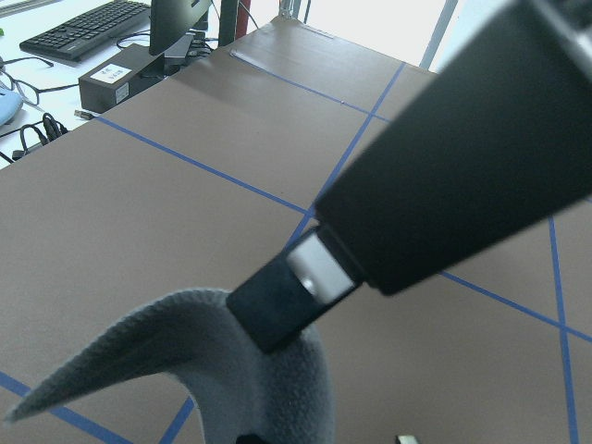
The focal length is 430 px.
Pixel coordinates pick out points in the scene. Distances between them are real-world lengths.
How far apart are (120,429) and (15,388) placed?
0.351ft

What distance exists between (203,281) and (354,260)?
0.455 meters

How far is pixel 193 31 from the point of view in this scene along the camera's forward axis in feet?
3.959

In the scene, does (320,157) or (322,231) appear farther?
(320,157)

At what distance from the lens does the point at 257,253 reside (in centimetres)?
58.5

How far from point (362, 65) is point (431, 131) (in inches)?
46.18

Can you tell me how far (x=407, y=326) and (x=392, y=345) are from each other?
40mm

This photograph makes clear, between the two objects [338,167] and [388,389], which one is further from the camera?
[338,167]

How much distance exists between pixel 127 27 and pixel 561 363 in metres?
1.291

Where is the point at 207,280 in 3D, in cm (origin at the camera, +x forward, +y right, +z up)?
(53.4, -11.0, -7.0)

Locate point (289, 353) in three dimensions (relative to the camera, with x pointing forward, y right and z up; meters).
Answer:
(0.147, -0.002, -0.044)

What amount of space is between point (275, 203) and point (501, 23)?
23.95 inches

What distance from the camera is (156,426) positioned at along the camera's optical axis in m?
0.400

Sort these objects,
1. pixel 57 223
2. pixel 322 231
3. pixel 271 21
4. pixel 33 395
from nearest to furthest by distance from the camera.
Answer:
1. pixel 322 231
2. pixel 33 395
3. pixel 57 223
4. pixel 271 21

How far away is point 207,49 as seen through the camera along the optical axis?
115.0 cm

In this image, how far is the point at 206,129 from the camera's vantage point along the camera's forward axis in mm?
776

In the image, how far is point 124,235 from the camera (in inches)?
21.93

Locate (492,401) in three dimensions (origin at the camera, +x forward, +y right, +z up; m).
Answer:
(0.498, 0.227, -0.206)

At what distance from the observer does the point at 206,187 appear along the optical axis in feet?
2.173

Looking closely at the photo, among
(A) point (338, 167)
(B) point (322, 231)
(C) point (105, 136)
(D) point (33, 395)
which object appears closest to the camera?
(B) point (322, 231)

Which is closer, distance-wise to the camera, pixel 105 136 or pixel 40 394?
pixel 40 394

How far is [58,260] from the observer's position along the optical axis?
0.509 meters

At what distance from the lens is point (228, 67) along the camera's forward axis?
38.48 inches
